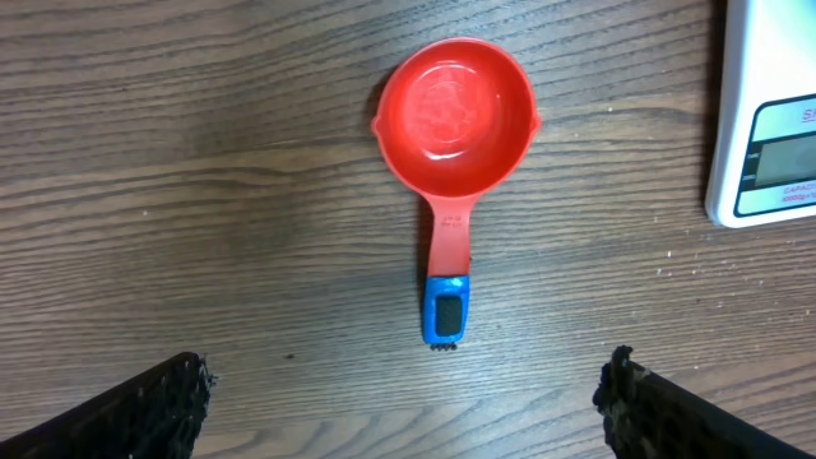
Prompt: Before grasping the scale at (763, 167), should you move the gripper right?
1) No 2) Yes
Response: 2)

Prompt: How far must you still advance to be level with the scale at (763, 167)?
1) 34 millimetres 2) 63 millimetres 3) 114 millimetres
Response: 3)

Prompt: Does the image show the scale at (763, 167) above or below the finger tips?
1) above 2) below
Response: 1)

